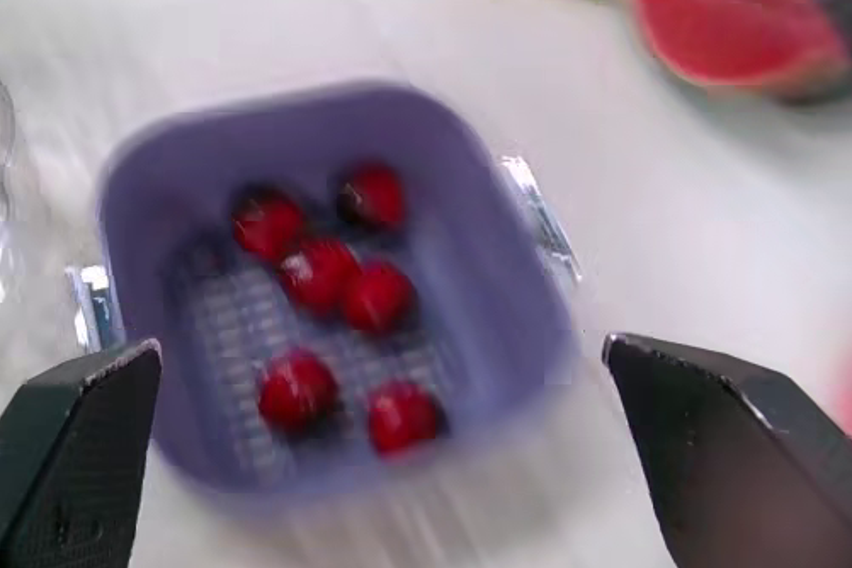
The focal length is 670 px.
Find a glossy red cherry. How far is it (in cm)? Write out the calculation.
Location: (298, 388)
Edges: (258, 409), (331, 373)
Size in pixels = sqrt((331 - 258)**2 + (409 - 373)**2) = 81 px
True size ~ 3.1 cm
Depth = focal length * true size / size in pixels = 670 * 3.1 / 81 = 25.6 cm
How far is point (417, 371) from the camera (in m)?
0.273
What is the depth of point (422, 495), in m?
0.253
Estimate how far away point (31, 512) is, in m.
0.060
